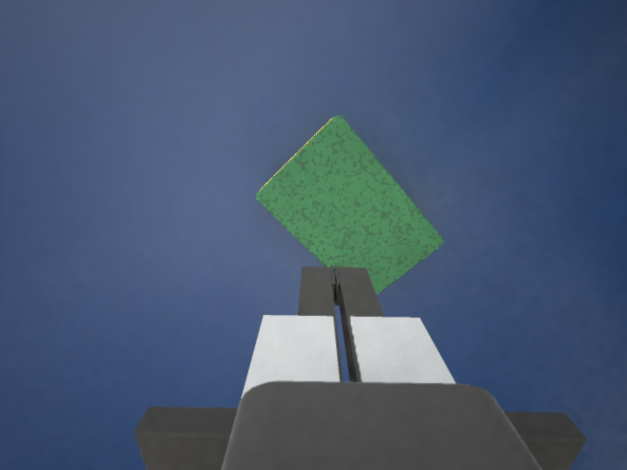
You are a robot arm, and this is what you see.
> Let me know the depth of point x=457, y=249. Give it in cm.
Looks like 22 centimetres.
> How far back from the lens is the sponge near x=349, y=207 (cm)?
17 centimetres, roughly.
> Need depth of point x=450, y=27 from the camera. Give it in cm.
Roughly 17 centimetres from the viewpoint.
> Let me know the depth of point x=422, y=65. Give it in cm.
About 17 centimetres.
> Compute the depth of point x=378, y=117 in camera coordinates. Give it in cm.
The camera is 18 centimetres from point x=378, y=117.
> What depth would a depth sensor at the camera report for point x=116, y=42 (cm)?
Around 16 centimetres.
